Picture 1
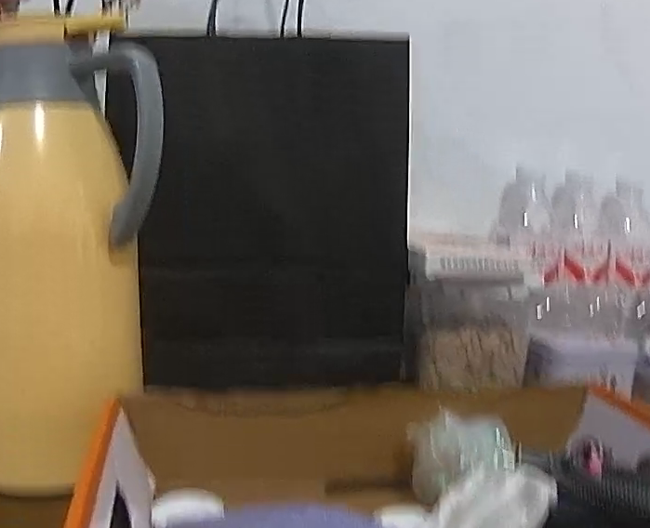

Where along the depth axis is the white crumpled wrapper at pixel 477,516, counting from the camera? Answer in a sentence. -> Looking through the camera, the white crumpled wrapper at pixel 477,516 is about 28.3 centimetres away.
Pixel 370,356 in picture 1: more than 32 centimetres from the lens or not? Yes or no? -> yes
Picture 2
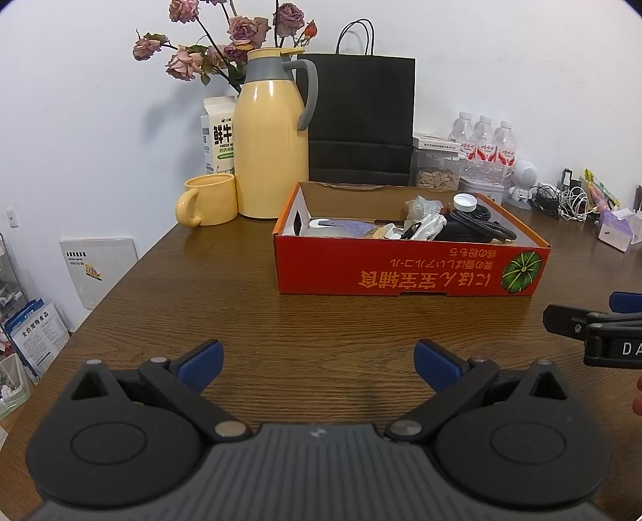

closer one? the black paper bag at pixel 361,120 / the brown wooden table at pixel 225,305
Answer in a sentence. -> When the black paper bag at pixel 361,120 and the brown wooden table at pixel 225,305 are compared by distance to the camera, the closer is the brown wooden table.
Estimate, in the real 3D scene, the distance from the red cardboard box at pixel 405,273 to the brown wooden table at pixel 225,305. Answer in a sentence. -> A straight line from the red cardboard box at pixel 405,273 to the brown wooden table at pixel 225,305 would be 19.7 centimetres long.
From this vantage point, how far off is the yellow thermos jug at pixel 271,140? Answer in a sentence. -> Relative to the camera, the yellow thermos jug at pixel 271,140 sits at a depth of 46.8 centimetres.
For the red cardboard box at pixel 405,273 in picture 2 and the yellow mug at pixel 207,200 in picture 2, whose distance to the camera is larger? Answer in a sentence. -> When the red cardboard box at pixel 405,273 in picture 2 and the yellow mug at pixel 207,200 in picture 2 are compared by camera distance, the farther is the yellow mug.
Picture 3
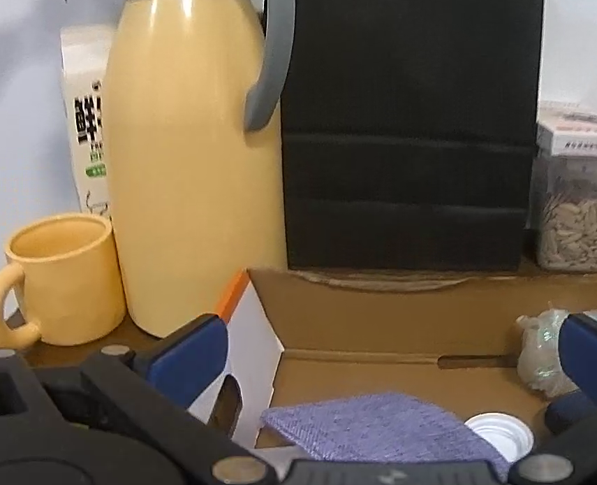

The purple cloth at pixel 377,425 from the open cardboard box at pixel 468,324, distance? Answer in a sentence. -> From the purple cloth at pixel 377,425 to the open cardboard box at pixel 468,324 it is 11.5 centimetres.
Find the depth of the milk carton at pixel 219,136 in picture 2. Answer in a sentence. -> The z-distance from the camera to the milk carton at pixel 219,136 in picture 2 is 53.9 centimetres.
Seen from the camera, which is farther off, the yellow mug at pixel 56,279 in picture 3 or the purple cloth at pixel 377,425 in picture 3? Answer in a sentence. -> When the yellow mug at pixel 56,279 in picture 3 and the purple cloth at pixel 377,425 in picture 3 are compared by camera distance, the farther is the yellow mug.
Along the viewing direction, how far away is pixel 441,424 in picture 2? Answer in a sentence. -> The range from the camera to pixel 441,424 in picture 2 is 6.1 centimetres.
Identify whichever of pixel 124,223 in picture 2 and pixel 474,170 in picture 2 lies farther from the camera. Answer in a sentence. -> Seen from the camera, of pixel 124,223 in picture 2 and pixel 474,170 in picture 2 the further one is pixel 124,223 in picture 2.
